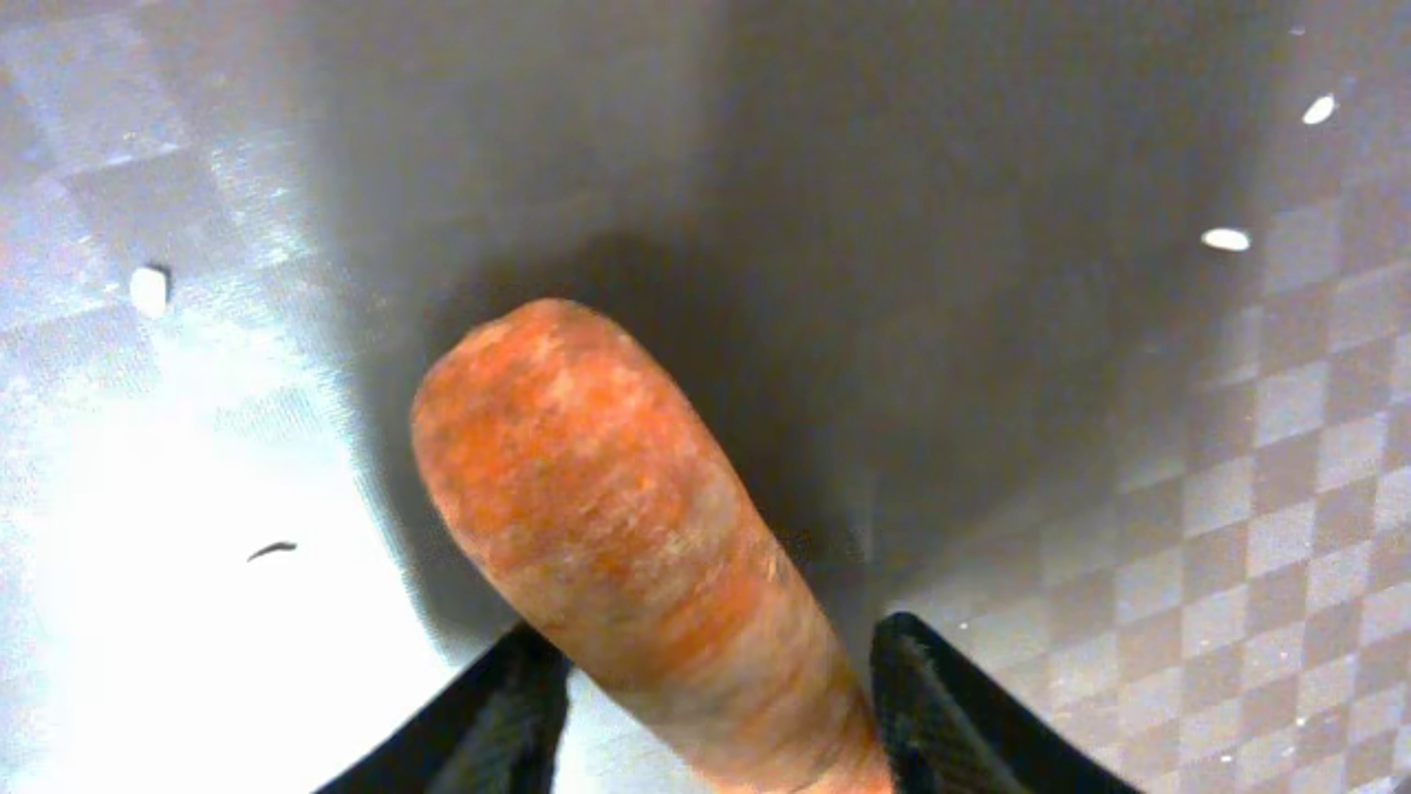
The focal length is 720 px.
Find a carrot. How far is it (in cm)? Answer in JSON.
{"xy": [589, 497], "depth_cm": 6.4}
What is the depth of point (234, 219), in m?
0.073
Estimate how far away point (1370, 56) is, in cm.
9.4
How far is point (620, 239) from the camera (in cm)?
8.1
